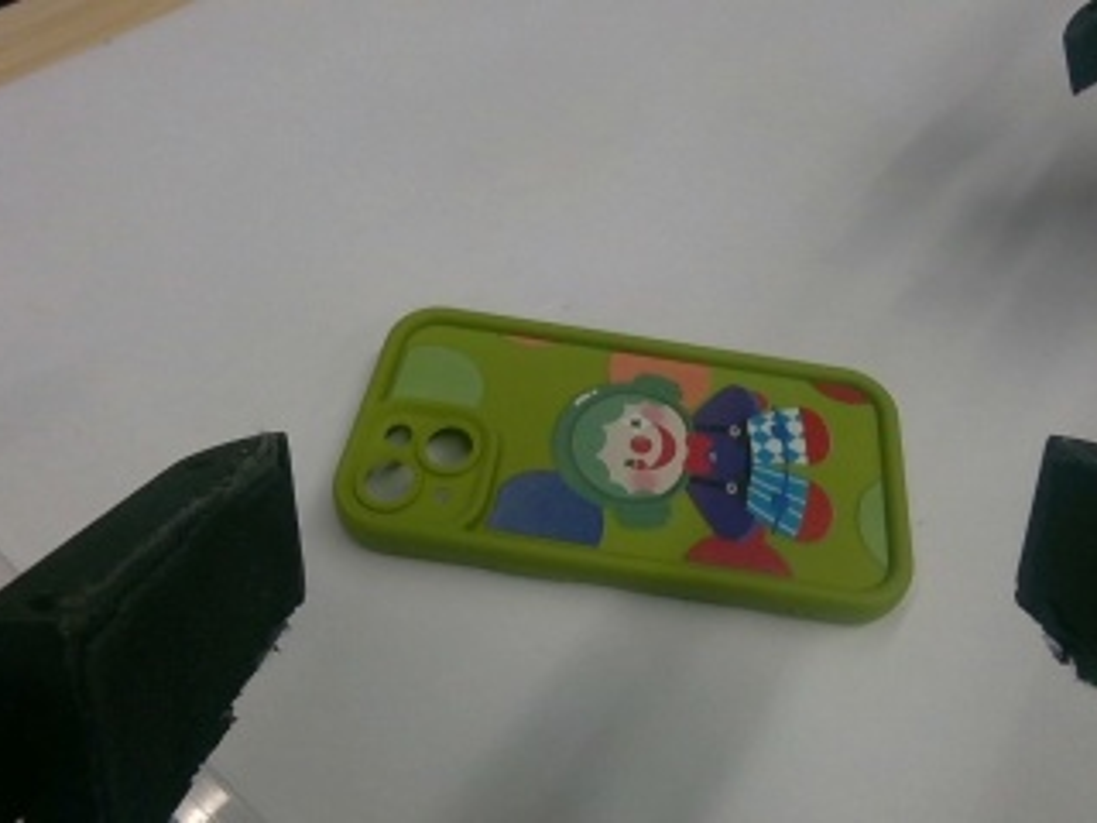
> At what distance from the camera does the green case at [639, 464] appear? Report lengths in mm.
The green case at [639, 464] sits about 202 mm away.
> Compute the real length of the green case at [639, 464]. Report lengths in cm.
My estimate is 15.0 cm.
